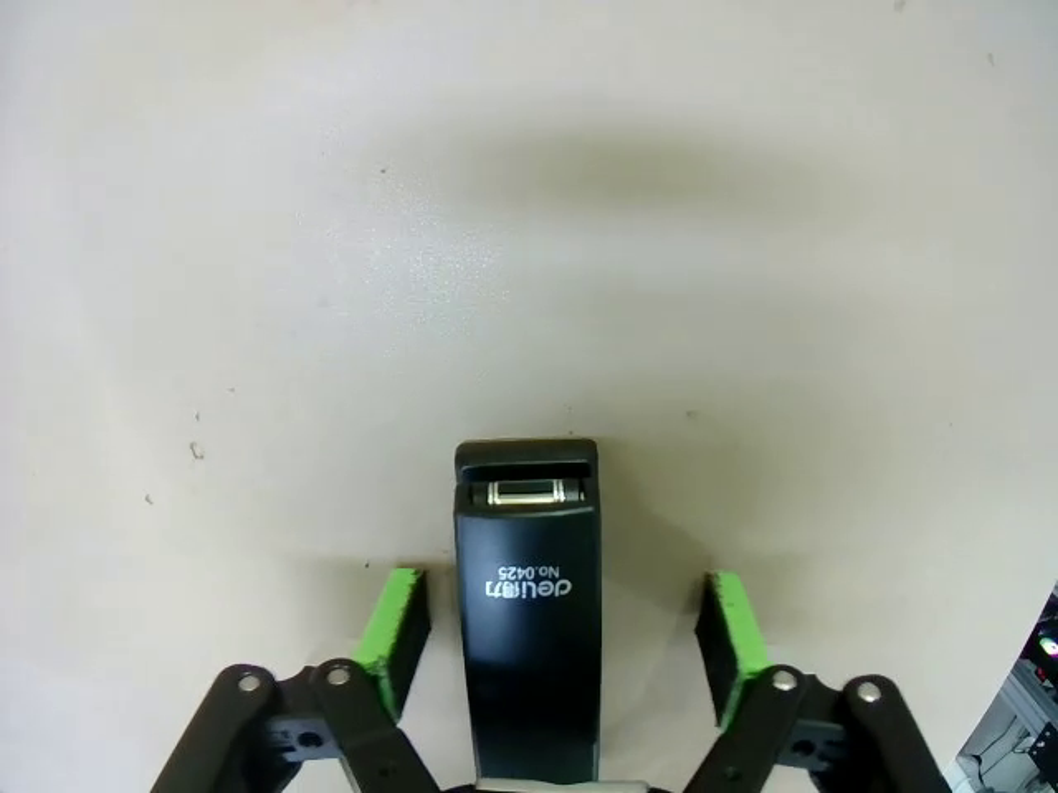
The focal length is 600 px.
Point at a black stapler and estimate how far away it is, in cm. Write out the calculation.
Position in the image: (529, 564)
Edge pixels: (458, 613), (600, 613)
Span in the image = 600 - 458 = 142 px
True span: about 2.8 cm
Depth = focal length * true span / span in the image = 600 * 2.8 / 142 = 11.8 cm
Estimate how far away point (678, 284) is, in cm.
12.9
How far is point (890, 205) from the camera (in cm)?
12.2
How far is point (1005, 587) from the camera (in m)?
0.163
